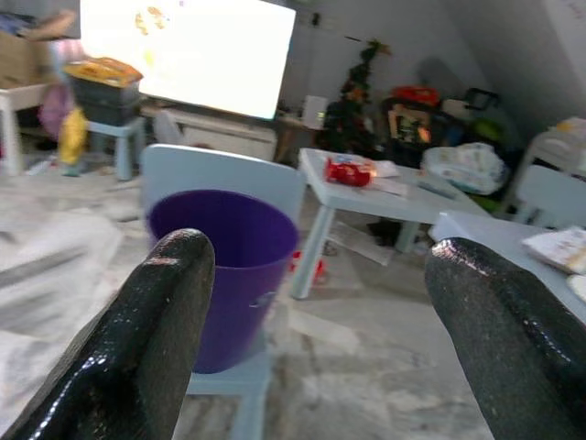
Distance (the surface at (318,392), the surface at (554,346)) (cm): 115
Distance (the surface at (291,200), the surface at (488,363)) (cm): 85
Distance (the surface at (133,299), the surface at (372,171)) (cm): 135
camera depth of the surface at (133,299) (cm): 6
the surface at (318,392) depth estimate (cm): 110
